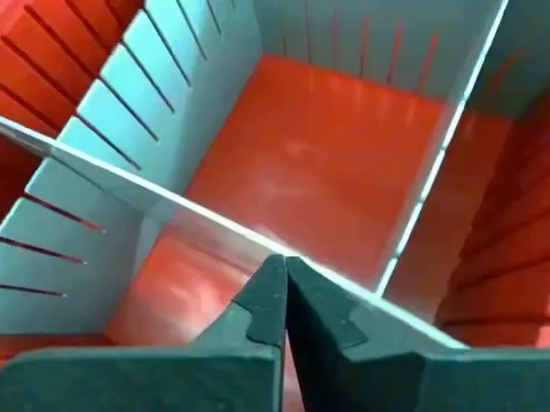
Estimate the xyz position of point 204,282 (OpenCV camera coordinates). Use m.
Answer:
(-0.066, 0.071, 0.344)

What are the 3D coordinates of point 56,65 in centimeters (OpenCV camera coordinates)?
(-18.0, -11.6, 29.3)

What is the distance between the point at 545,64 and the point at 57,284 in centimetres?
40.1

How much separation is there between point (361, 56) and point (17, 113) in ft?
1.01

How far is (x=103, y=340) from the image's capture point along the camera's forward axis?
0.32 m

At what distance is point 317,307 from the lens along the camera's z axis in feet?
0.24

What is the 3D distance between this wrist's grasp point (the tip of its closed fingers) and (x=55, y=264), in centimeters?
21.2

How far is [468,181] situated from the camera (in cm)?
34.8

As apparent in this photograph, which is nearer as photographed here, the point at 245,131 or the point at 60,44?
the point at 60,44

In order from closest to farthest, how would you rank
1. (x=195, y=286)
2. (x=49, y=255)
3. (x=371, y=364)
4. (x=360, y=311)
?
(x=371, y=364) < (x=360, y=311) < (x=49, y=255) < (x=195, y=286)

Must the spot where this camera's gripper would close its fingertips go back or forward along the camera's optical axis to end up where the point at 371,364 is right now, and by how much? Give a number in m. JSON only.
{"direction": "back", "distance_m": 0.060}

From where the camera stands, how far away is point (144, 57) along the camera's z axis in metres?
0.27

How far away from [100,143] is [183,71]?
101 millimetres

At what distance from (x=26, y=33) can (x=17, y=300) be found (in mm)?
196

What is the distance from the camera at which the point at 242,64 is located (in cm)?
40.1

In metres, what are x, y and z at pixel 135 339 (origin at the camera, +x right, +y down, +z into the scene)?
(-0.129, 0.124, 0.335)

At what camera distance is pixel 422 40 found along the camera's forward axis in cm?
31.7

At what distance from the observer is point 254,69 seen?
0.43 meters

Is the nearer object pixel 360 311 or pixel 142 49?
pixel 360 311

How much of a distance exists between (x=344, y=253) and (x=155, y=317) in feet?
0.60

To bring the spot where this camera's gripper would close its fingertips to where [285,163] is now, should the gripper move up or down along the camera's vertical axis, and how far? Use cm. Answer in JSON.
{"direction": "up", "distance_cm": 6.3}

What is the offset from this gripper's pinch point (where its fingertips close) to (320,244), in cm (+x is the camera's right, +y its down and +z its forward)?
(3.8, 1.7, 23.9)

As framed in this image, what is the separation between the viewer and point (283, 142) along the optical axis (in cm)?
39.2

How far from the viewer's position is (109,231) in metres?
0.29

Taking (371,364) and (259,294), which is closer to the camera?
(371,364)

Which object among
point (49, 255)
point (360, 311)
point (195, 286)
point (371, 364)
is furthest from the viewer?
point (195, 286)

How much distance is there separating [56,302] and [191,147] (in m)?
0.18
